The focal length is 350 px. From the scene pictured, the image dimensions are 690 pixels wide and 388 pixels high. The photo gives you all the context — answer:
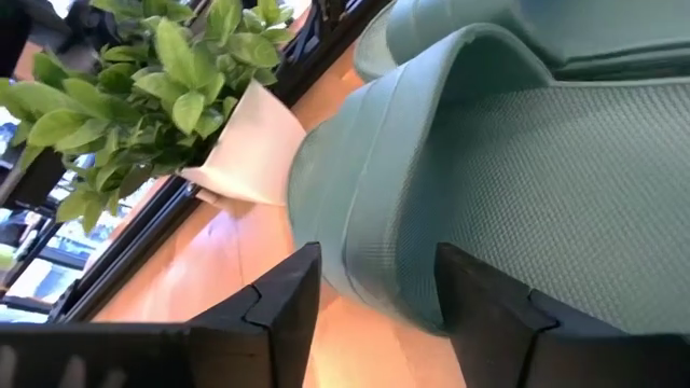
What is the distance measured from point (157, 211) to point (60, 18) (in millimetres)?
205

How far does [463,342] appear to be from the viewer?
85 millimetres

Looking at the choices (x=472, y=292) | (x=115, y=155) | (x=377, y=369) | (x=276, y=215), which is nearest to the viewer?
(x=472, y=292)

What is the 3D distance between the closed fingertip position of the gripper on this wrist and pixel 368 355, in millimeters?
67

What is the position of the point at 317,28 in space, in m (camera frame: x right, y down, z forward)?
(-0.027, -0.148, 0.304)

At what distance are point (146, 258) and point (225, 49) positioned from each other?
303 mm

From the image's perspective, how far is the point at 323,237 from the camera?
139 mm

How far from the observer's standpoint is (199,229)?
0.33 metres

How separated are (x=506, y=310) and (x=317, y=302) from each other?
5.0 cm

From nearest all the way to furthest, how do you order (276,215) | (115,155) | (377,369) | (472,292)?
(472,292) < (377,369) < (115,155) < (276,215)

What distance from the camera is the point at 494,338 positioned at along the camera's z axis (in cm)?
7.1

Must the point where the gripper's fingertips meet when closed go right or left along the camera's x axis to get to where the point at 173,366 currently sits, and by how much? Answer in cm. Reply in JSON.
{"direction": "left", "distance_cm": 2.8}

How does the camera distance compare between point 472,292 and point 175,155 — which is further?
point 175,155

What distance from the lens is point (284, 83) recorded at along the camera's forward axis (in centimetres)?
31.8

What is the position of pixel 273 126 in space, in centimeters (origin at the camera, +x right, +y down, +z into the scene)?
(-4.8, -4.5, 22.3)

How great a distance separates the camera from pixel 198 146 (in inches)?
7.85

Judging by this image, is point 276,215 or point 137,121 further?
point 276,215

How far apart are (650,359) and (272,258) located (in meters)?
0.21

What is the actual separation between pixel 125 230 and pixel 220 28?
350mm

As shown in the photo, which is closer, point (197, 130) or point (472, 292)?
point (472, 292)

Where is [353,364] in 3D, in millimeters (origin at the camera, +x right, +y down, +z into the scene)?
(2, 75, 157)

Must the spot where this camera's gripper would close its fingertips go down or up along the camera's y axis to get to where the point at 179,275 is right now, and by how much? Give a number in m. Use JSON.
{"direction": "down", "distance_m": 0.052}

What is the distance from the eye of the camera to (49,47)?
24.0 cm

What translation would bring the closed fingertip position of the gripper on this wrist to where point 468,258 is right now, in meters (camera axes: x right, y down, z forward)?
(0.021, -0.003, -0.019)

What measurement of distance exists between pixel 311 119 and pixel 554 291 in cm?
22.6

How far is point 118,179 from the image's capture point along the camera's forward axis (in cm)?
20.6

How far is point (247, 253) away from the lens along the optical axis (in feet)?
0.85
